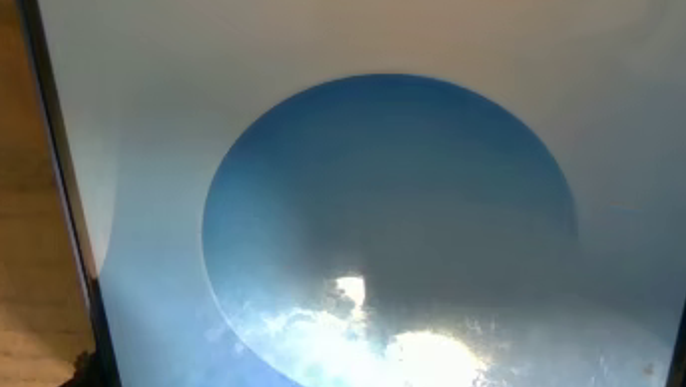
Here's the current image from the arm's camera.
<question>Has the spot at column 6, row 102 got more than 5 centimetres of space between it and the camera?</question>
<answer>Yes.</answer>
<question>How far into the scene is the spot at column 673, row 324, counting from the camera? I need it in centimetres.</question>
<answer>Roughly 7.7 centimetres.</answer>
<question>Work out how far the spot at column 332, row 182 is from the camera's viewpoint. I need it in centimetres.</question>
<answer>Roughly 7.2 centimetres.</answer>
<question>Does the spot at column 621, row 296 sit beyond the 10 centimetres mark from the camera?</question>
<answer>No.</answer>
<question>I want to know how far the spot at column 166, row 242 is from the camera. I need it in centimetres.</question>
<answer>Roughly 7.7 centimetres.</answer>
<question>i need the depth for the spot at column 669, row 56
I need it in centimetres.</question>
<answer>Roughly 6.4 centimetres.</answer>
